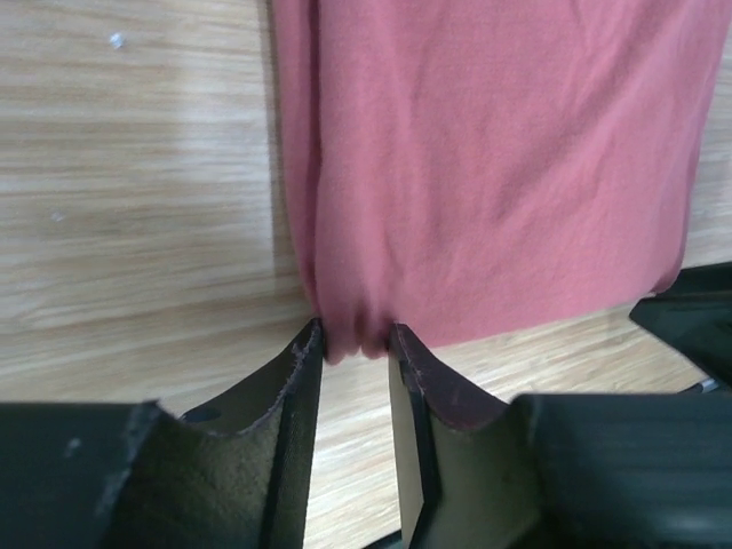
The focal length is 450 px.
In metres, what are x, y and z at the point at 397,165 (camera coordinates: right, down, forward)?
(0.010, -0.036, 0.144)

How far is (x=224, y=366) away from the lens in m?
0.14

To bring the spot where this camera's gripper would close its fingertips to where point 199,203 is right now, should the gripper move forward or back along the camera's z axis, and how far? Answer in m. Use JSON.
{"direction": "back", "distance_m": 0.027}

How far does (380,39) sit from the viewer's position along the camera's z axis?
0.419ft

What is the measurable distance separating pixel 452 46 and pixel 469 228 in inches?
2.42

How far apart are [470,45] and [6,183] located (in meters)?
0.14

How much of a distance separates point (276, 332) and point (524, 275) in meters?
0.10

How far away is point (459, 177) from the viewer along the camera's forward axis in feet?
0.52

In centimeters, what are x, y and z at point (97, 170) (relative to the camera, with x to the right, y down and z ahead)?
(-6.6, -2.6, 10.9)

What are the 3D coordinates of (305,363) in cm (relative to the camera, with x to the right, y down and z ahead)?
(-1.4, 2.0, 10.6)

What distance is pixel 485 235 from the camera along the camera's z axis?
6.72 inches

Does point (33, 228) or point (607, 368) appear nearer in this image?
point (33, 228)

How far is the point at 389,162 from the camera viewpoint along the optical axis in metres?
0.14

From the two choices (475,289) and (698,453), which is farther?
(475,289)

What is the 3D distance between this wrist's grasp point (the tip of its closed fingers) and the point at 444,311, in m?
0.04

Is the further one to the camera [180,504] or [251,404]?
[251,404]

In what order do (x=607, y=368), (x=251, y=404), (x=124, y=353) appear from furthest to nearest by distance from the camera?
1. (x=607, y=368)
2. (x=124, y=353)
3. (x=251, y=404)

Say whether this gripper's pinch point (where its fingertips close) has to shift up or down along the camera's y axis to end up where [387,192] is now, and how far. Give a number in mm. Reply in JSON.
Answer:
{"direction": "up", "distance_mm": 45}

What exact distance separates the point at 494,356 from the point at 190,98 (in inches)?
6.29

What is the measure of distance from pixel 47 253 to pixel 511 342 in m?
0.18

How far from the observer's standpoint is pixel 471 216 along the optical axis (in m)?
0.17

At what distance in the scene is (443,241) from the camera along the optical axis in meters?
0.16

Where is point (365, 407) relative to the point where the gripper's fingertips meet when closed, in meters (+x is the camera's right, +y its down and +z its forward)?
(0.003, 0.033, 0.025)

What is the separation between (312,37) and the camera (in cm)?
12.0

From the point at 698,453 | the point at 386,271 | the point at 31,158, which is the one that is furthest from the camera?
the point at 386,271

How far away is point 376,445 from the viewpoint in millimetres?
184

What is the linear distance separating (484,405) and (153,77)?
4.19 inches
